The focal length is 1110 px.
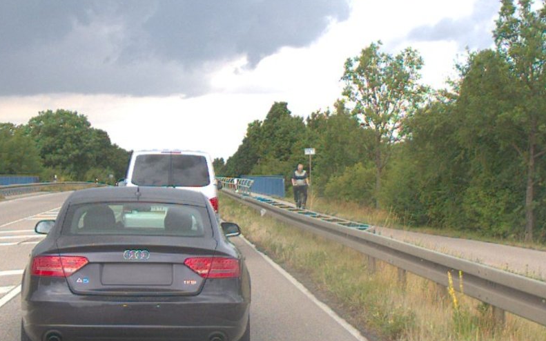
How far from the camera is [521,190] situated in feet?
96.2

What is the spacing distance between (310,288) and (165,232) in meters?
7.31

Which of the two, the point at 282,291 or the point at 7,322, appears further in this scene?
the point at 282,291

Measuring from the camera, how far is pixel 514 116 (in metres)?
27.3

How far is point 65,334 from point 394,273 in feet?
22.3

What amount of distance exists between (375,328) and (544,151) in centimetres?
1829

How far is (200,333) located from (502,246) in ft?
61.3

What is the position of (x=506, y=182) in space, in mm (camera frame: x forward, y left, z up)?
(30473, -6249, -314)

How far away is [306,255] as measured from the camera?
19137 millimetres

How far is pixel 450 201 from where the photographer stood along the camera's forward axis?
106ft

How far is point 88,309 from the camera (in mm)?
7886

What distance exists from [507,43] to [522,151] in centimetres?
275

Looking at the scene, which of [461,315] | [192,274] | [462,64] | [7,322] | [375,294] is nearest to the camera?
[192,274]

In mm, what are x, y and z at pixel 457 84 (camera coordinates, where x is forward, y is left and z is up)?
(32360, -5275, 2353)

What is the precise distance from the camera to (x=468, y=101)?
29.1 m

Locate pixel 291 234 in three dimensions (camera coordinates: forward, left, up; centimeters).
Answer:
(2472, -41, -134)

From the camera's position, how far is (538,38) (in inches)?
1049

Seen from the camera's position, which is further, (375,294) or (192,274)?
(375,294)

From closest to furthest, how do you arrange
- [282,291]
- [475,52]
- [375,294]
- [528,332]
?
[528,332] → [375,294] → [282,291] → [475,52]

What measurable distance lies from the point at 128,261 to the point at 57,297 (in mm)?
565

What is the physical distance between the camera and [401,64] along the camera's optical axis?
42.4 m

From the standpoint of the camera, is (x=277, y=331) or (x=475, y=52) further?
(x=475, y=52)

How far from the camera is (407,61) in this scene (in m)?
42.2
